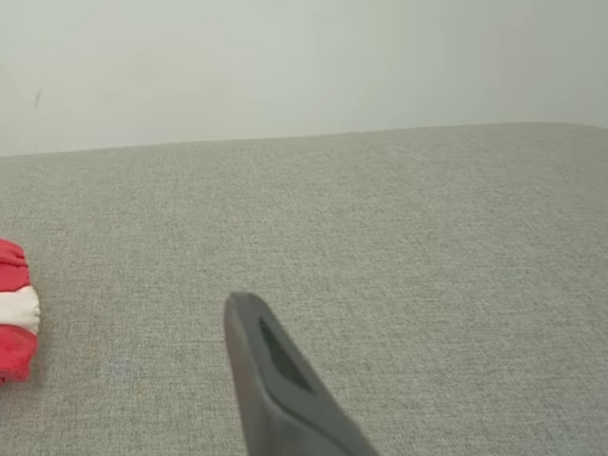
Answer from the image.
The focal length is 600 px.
Compute the depth of the point at [62, 377] in camera coordinates. Give it in cm. Format: JSON
=> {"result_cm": 21.5}
Of the point at [417, 266] and the point at [403, 210], is the latter farther from the camera? Format: JSON
=> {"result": true}
Between the point at [442, 414] and the point at [210, 206], what's closest to the camera? Format: JSON
=> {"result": "point at [442, 414]"}
